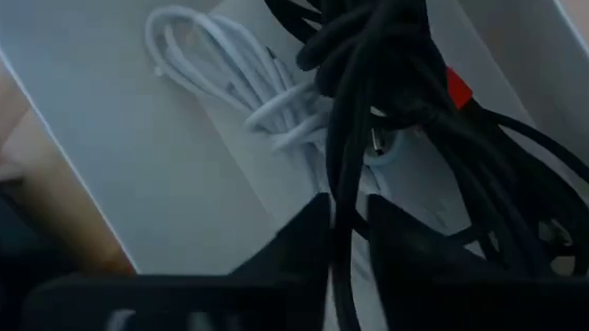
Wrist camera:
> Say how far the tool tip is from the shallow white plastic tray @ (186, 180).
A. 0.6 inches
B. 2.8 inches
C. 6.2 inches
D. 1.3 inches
B
